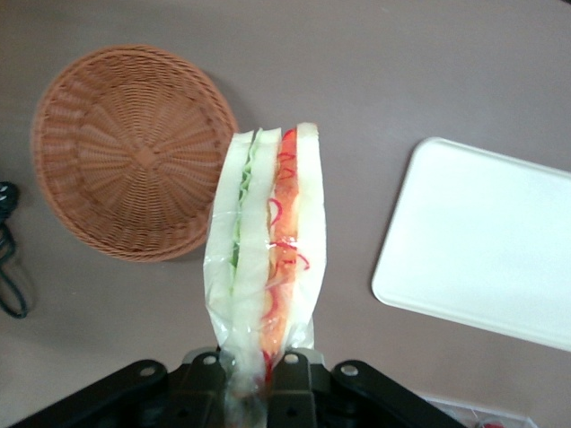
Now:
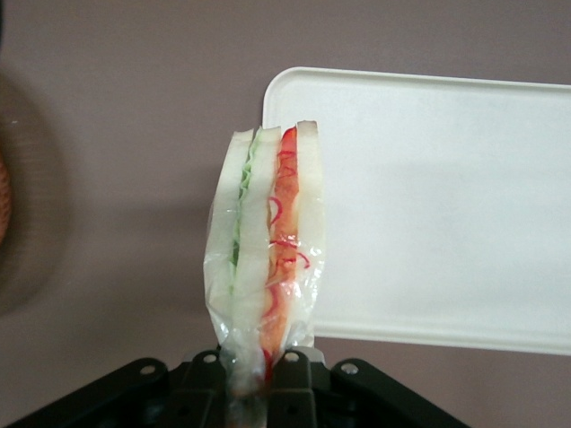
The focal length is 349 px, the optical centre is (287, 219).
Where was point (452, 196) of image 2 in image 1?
[516, 235]
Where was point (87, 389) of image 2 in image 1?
on the gripper
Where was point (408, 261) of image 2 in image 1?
[478, 271]
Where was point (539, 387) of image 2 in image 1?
[542, 369]
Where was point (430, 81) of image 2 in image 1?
[520, 161]
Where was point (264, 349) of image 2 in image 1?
moved
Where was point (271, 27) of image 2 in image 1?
[429, 107]
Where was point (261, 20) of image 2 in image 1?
[424, 101]
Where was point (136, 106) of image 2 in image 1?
[328, 138]
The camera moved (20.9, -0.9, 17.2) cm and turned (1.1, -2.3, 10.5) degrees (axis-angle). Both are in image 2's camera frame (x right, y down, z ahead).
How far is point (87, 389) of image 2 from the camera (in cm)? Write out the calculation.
Match in image 1: it moves with the camera, so can't triangulate
Estimated depth ≈ 10.0 cm
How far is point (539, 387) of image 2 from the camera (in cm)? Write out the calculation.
Match in image 1: (542, 369)
Lens distortion: small
With the camera's turn undone = (542, 369) rotated by (-1.1, 2.3, -10.5) degrees = (591, 330)
Parallax in y = 330 − 387 = -57 px
Pixels from centre = 330 − 219 = 111 px
Depth = (focal length × move down − pixels from centre × move ahead) ÷ parallax = (349 × (-0.9) − 111 × 17.2) ÷ (-57) = (-314.1 − 1909.2) ÷ (-57) = -2223.3 ÷ (-57) = 39.0 cm
